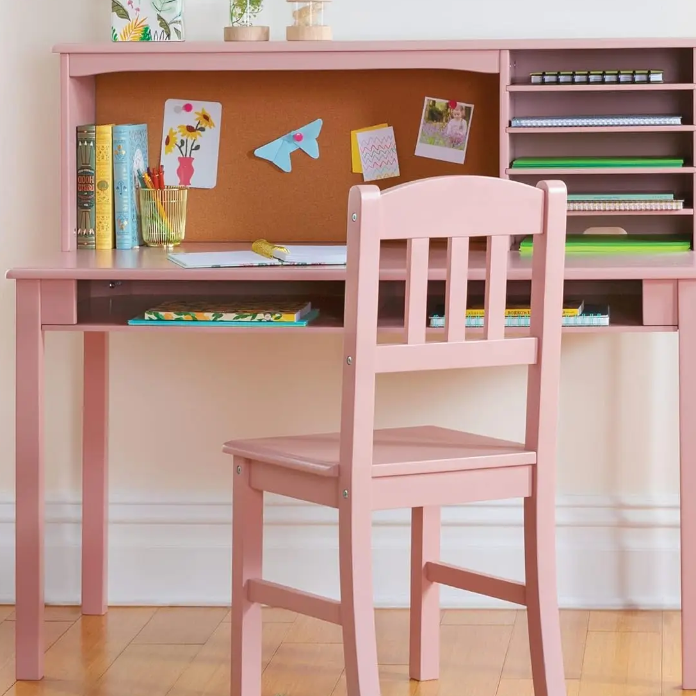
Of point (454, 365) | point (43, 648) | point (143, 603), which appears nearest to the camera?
point (454, 365)

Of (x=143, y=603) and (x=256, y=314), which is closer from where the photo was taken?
(x=256, y=314)

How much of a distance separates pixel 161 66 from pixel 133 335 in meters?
0.70

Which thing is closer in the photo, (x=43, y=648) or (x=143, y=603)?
(x=43, y=648)

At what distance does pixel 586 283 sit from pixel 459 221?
3.40 feet

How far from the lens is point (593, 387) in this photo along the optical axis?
5.30 m

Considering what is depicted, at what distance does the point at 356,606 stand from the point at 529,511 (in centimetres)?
37

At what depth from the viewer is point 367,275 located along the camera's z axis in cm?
362

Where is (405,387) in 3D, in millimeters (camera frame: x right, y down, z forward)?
(121, 82, 5345)

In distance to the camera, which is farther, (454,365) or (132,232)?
(132,232)

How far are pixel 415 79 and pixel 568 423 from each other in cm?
78

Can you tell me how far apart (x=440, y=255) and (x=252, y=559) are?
107 cm

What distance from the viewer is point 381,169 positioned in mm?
5275

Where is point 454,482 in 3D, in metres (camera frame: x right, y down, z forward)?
(0.16, 0.20, 3.85)

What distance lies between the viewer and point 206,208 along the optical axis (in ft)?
17.6

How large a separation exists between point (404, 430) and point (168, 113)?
1294 mm

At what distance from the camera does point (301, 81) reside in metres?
5.31

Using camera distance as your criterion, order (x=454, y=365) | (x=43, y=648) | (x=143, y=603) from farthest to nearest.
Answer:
(x=143, y=603) → (x=43, y=648) → (x=454, y=365)

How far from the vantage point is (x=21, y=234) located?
17.7ft

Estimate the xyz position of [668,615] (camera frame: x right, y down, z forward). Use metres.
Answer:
(0.65, 0.54, 5.16)

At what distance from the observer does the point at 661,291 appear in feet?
13.9

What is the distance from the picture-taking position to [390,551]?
532 centimetres

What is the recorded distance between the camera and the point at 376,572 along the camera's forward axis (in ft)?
17.5
